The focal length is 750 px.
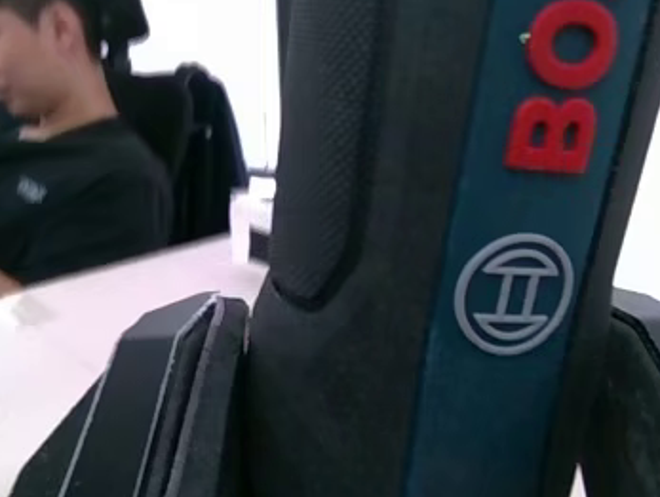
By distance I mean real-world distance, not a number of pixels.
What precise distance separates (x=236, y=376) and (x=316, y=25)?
0.111 feet

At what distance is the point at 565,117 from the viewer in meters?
0.061

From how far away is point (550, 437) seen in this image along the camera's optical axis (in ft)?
0.231

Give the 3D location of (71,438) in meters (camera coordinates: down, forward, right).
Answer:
(0.016, 0.063, -0.022)

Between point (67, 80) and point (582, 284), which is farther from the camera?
point (67, 80)

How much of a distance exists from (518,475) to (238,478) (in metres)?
0.027

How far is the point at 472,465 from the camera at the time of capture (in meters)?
0.069

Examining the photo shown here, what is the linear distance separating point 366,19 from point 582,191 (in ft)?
0.075

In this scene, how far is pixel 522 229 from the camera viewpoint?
0.063 metres

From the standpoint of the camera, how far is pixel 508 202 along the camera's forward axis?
0.062 m

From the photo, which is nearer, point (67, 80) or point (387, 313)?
point (387, 313)

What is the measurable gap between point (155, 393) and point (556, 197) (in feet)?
0.128

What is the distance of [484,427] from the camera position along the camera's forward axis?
6.8 centimetres

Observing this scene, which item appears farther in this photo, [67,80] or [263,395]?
[67,80]

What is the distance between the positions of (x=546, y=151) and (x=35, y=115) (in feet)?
3.488

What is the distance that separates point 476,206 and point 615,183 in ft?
0.041

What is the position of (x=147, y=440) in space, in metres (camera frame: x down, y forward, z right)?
(0.016, 0.062, -0.015)

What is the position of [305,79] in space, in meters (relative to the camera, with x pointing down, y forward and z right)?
(-0.015, 0.067, -0.002)

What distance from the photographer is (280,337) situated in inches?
2.83

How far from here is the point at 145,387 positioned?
0.068 m

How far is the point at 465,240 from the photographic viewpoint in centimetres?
6.2
